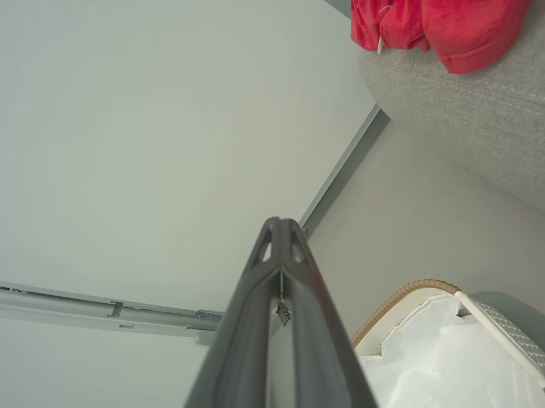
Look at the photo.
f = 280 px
Prompt: I'm trying to figure out if the spot at (226, 263) or the spot at (482, 373) is closer to the camera. Which?
Response: spot at (482, 373)

Prompt: Any idea how far the spot at (187, 307) is from the spot at (222, 128) in centimetres? Number only.
Response: 63.7

Prompt: Estimate the distance between the camera and the spot at (222, 128). Answer in centimetres. Number only.
Response: 67.6

